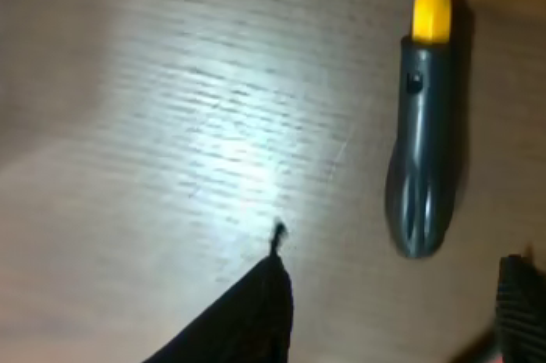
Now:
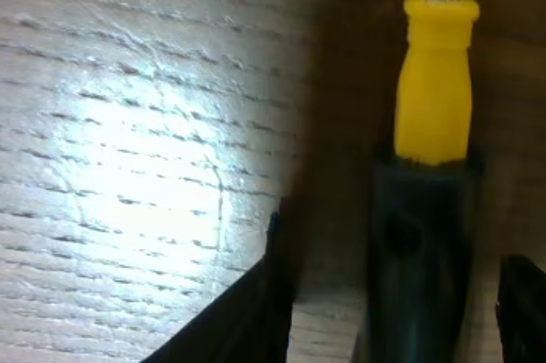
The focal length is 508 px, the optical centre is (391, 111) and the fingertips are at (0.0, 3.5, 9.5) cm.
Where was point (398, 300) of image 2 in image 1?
[412, 116]
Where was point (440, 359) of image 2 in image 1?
[439, 155]
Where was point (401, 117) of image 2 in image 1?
[415, 21]
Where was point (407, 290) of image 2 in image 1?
[416, 111]
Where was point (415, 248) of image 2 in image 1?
[421, 87]
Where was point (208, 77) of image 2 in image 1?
[318, 3]
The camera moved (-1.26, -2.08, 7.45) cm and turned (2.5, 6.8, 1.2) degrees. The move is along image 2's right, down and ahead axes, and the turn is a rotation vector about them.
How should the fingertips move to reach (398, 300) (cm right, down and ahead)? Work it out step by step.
In image 1: (412, 116)
Lens distortion: small
With the camera's turn undone = (412, 116) rotated by (-2.5, -6.8, -1.2) degrees = (352, 138)
Shift in y = 138 − 300 = -162 px
Pixels from centre = 138 − 111 = 27 px
Depth = (focal length × move down − pixels from centre × move ahead) / shift = (508 × (-2.08) − 27 × 7.45) / (-162) = (-1056.64 − 201.15) / (-162) = -1257.79 / (-162) = 7.8 cm
Right of the camera = (x − centre x) × depth / focal length = (398 − 391) × 7.8 / 508 = 0.1 cm
Down from the camera = (y − centre y) × depth / focal length = (300 − 111) × 7.8 / 508 = 2.9 cm
From the fingertips = (right, down, depth) − fingertips = (0.1, 2.9, 7.8) − (0.0, 3.5, 9.5) = (0.1, -0.6, -1.7) cm
Between the fingers? maybe
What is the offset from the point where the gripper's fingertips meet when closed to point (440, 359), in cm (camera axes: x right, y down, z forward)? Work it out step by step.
In image 1: (439, 155)
Lens distortion: small
With the camera's turn undone = (439, 155) rotated by (-2.5, -6.8, -1.2) degrees = (380, 177)
Shift in y = 177 − 359 = -182 px
Pixels from centre = 177 − 111 = 66 px
Depth = (focal length × move down − pixels from centre × move ahead) / shift = (508 × (-2.08) − 66 × 7.45) / (-182) = (-1056.64 − 491.7) / (-182) = -1548.34 / (-182) = 8.5 cm
Right of the camera = (x − centre x) × depth / focal length = (440 − 391) × 8.5 / 508 = 0.8 cm
Down from the camera = (y − centre y) × depth / focal length = (359 − 111) × 8.5 / 508 = 4.1 cm
From the fingertips = (right, down, depth) − fingertips = (0.8, 4.1, 8.5) − (0.0, 3.5, 9.5) = (0.8, 0.6, -1.0) cm
Between the fingers? yes
